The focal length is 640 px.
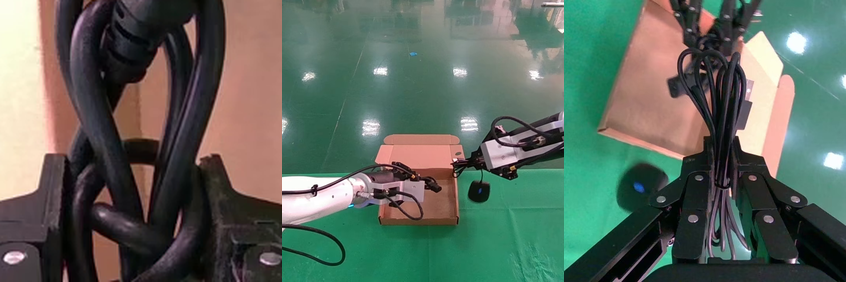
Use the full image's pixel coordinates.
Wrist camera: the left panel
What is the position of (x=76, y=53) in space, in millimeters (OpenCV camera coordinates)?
(-15, -20, 146)

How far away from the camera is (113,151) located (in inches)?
5.84

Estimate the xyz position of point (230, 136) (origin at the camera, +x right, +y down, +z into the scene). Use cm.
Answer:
(3.7, -0.2, 27.6)

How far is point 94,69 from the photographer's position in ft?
0.48

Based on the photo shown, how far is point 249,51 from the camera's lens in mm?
270

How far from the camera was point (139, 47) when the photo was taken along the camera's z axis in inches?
5.67

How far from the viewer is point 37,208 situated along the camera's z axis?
140 millimetres

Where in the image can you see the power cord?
(141, 253)

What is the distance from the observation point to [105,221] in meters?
0.15

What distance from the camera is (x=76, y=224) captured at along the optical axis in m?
0.15

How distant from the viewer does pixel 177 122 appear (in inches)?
5.83
